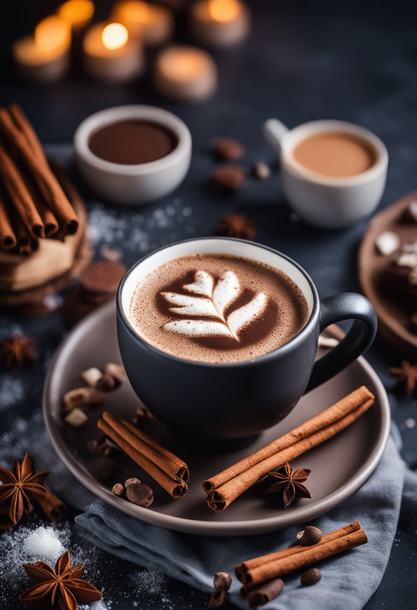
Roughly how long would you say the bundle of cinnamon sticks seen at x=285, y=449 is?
89 mm

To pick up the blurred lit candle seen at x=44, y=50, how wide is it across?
42 mm

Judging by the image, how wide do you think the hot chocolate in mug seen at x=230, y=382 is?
92 mm

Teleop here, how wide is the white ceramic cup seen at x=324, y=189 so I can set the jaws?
65 mm

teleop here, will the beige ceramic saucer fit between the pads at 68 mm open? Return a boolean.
false

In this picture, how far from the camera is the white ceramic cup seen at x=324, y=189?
620 mm

